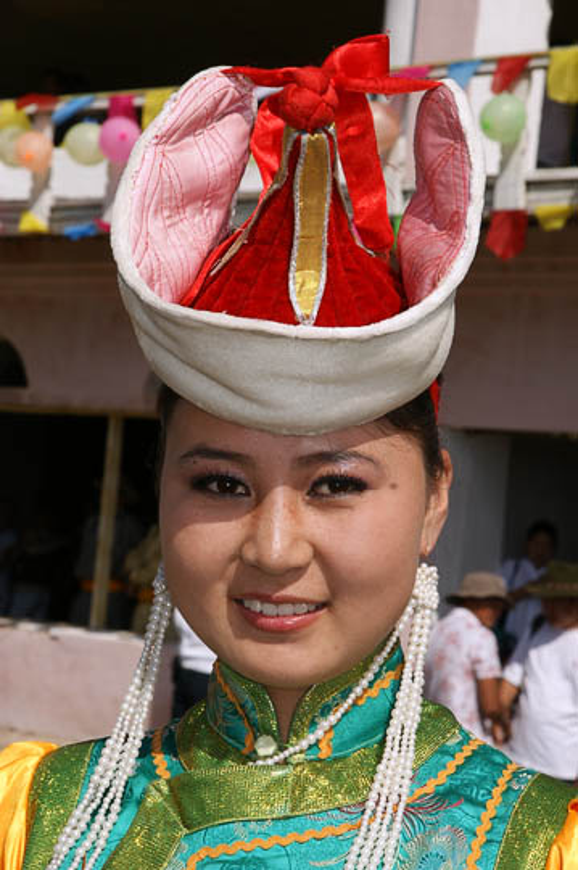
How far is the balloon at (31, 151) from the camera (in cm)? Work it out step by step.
Opposite edges: (34, 130), (34, 173)
Actual span ~ 28.0 cm
Span in pixels = 173 - 130 = 43 px
Focal length ~ 1060 px
Distance from the camera = focal length * actual span / span in pixels = 1060 * 28.0 / 43 = 690.2 cm
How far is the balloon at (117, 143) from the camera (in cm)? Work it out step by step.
Opposite edges: (119, 116), (119, 163)
Actual span ~ 27.8 cm
Span in pixels = 163 - 116 = 47 px
Distance from the camera = focal length * actual span / span in pixels = 1060 * 27.8 / 47 = 627.0 cm
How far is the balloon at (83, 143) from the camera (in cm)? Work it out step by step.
Opposite edges: (86, 120), (86, 166)
Actual span ~ 27.5 cm
Span in pixels = 166 - 120 = 46 px
Distance from the camera = focal length * actual span / span in pixels = 1060 * 27.5 / 46 = 633.7 cm
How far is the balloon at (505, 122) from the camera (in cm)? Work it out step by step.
Opposite edges: (504, 91), (504, 145)
Actual span ~ 28.0 cm
Span in pixels = 145 - 91 = 54 px
Distance from the camera = focal length * actual span / span in pixels = 1060 * 28.0 / 54 = 549.6 cm
